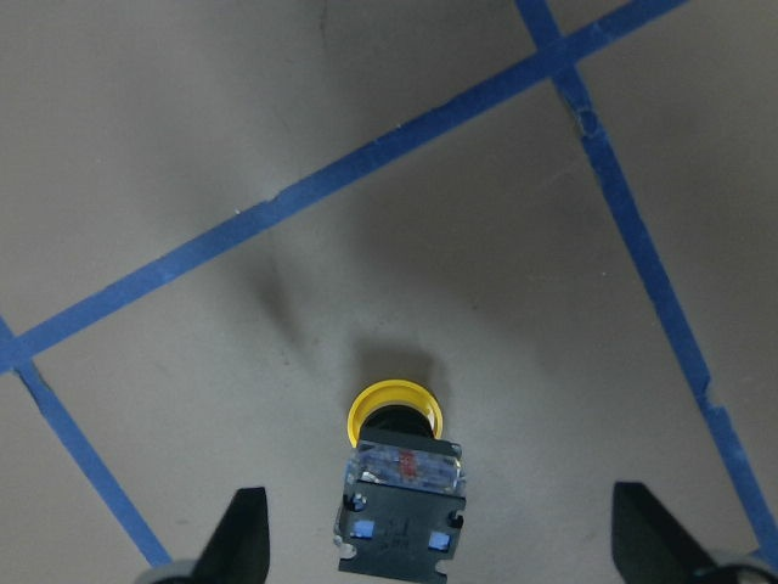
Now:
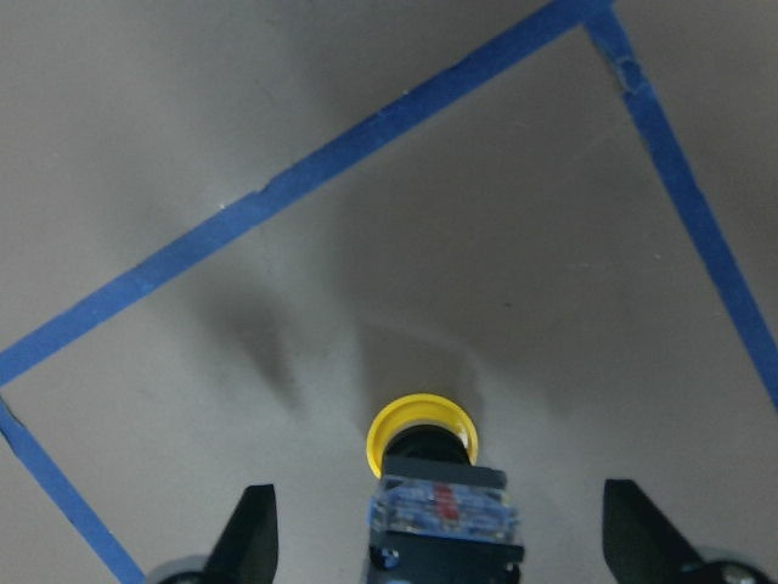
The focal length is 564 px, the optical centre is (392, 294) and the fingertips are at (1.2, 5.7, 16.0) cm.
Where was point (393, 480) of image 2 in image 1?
[366, 445]
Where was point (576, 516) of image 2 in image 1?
[525, 492]
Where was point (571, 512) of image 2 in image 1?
[521, 488]
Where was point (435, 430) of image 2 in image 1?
[407, 410]
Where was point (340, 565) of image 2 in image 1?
[319, 525]
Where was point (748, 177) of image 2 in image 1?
[683, 211]
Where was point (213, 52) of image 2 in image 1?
[240, 81]
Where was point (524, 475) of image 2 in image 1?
[481, 453]
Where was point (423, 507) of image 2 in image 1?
[388, 466]
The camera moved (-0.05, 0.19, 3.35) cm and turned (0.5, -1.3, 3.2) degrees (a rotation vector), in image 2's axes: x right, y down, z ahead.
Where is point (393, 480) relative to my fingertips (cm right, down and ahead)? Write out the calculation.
In image 1: (366, 445)
Lens distortion: small
Without the rotation = (366, 445) rotated by (-0.5, 1.3, -3.2) degrees = (387, 451)
Shift in y = 451 - 480 = -29 px
Pixels from centre = 451 - 294 = 157 px
Depth = (focal length · move down - pixels from centre · move ahead) / shift = (564 · 0.19 - 157 · 3.35) / (-29) = (107.16 - 525.95) / (-29) = -418.79 / (-29) = 14.4 cm
Right of the camera = (x - centre x) · depth / focal length = (393 - 392) · 14.4 / 564 = 0.0 cm
Down from the camera = (y - centre y) · depth / focal length = (480 - 294) · 14.4 / 564 = 4.7 cm
From the fingertips = (right, down, depth) - fingertips = (0.0, 4.7, 14.4) - (1.2, 5.7, 16.0) = (-1.2, -1.0, -1.6) cm
Between the fingers? maybe
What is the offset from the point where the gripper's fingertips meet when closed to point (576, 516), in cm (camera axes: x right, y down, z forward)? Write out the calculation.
In image 1: (525, 492)
Lens distortion: small
Without the rotation = (525, 492) rotated by (-0.5, 1.3, -3.2) degrees = (550, 491)
Shift in x = 550 - 576 = -26 px
Pixels from centre = 550 - 392 = 158 px
Depth = (focal length · move right - pixels from centre · move ahead) / shift = (564 · (-0.05) - 158 · 3.35) / (-26) = (-28.2 - 529.3) / (-26) = -557.5 / (-26) = 21.4 cm
Right of the camera = (x - centre x) · depth / focal length = (576 - 392) · 21.4 / 564 = 7.0 cm
Down from the camera = (y - centre y) · depth / focal length = (516 - 294) · 21.4 / 564 = 8.4 cm
From the fingertips = (right, down, depth) - fingertips = (7.0, 8.4, 21.4) - (1.2, 5.7, 16.0) = (5.8, 2.7, 5.4) cm
Between the fingers? no
